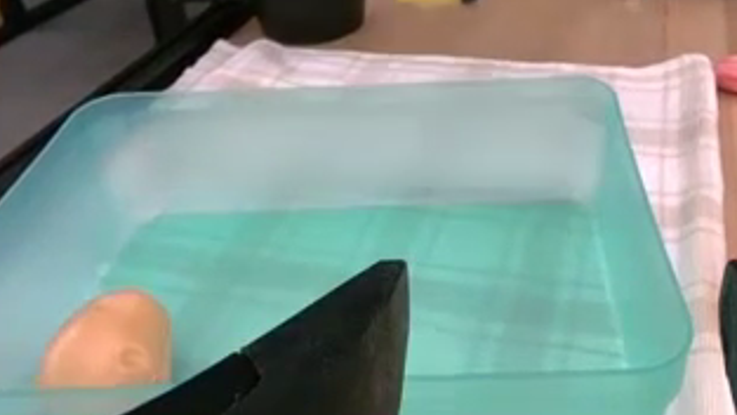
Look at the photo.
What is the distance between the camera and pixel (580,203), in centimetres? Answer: In camera coordinates, pixel (580,203) has a depth of 38.1 centimetres.
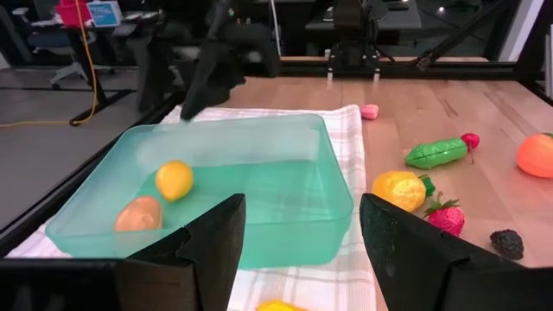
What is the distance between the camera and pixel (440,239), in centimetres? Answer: In camera coordinates, pixel (440,239) has a depth of 6.8 centimetres.
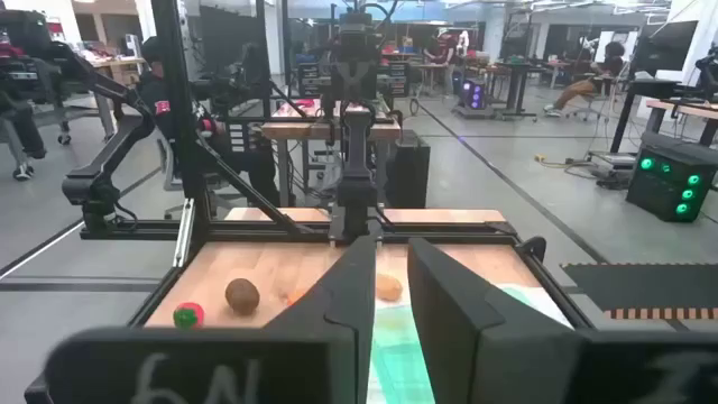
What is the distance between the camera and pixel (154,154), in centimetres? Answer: In camera coordinates, pixel (154,154) has a depth of 391.9 centimetres.
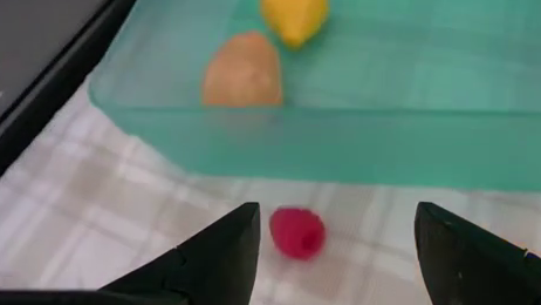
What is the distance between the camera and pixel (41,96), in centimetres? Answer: In camera coordinates, pixel (41,96) has a depth of 26.7 centimetres.
